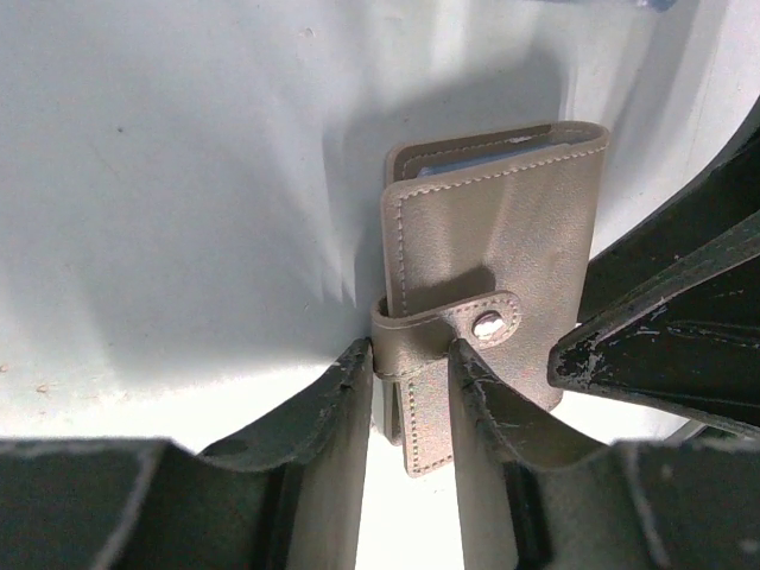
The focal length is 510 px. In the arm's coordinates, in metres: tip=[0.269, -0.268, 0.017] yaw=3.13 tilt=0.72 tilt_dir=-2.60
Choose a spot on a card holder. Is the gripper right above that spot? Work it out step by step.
Card holder: at (500, 238)
Where the gripper would land: (407, 351)
Error right in the image: about 0.028 m
Error up in the image: about 0.030 m
Image right, in the arm's axes = (cos(yaw), sin(yaw)) = (cos(3.13), sin(3.13)) = (-1.000, 0.012)
Image up, in the arm's axes = (-sin(yaw), cos(yaw)) = (-0.012, -1.000)
Move = error right * image right + error up * image up = 0.028 * (-1.000, 0.012) + 0.030 * (-0.012, -1.000) = (-0.028, -0.030) m
New position = tip + move = (0.269, -0.268) + (-0.028, -0.030) = (0.241, -0.298) m
Length of the move = sqrt((-0.028)^2 + (-0.030)^2) = 0.041 m
Lined up (within 0.02 m)? 0.041 >= 0.02, so no
